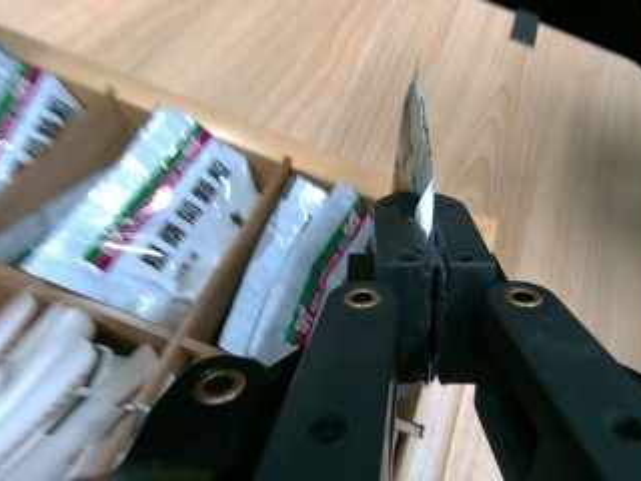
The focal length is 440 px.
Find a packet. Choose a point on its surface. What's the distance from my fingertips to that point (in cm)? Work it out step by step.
Where the fingertips would meet: pixel (423, 248), depth ~ 11.2 cm
Packet: pixel (133, 251), depth ~ 13.2 cm
Ahead = object depth - fingertip depth = 13.2 - 11.2 = 2.0 cm
Right of the fingertips ~ -8.6 cm
Down from the fingertips ~ 0.1 cm
Straight-line distance = sqrt(ahead**2 + right**2 + down**2) = sqrt(2.0**2 + (-8.6)**2 + 0.1**2) = 8.8 cm
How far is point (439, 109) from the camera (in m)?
0.292
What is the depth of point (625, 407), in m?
0.053
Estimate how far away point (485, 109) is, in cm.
30.0
